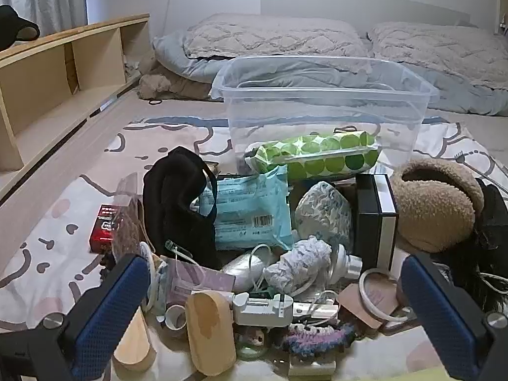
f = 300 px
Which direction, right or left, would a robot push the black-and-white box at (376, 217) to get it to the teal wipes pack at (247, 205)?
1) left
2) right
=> 1
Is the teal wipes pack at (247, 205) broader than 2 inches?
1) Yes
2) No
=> 1
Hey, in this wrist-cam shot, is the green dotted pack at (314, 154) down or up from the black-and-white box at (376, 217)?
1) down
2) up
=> 2
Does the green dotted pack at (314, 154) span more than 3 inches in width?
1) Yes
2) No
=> 2
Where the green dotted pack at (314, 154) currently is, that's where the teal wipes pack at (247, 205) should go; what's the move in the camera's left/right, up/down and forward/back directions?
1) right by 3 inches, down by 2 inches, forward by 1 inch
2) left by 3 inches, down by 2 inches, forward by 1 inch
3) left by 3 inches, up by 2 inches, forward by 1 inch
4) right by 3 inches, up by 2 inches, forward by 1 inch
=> 4
